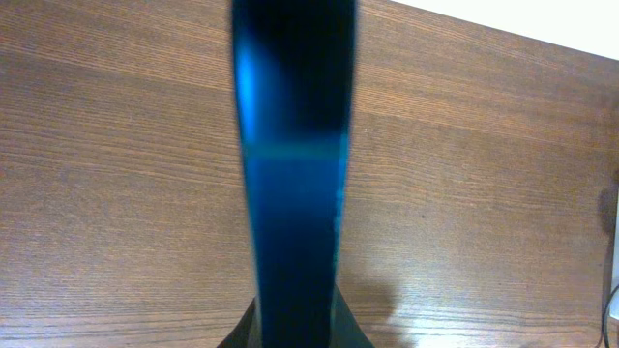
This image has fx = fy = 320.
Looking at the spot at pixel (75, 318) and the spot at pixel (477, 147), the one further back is the spot at pixel (477, 147).
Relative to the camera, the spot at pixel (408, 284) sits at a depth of 396 millimetres.
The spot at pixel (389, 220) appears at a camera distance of 392 millimetres.
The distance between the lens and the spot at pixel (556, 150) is 461 millimetres.
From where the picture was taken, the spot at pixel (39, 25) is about 305 millimetres away.
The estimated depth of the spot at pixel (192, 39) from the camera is 340 millimetres.
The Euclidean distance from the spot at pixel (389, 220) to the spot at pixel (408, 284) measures 86 millimetres.
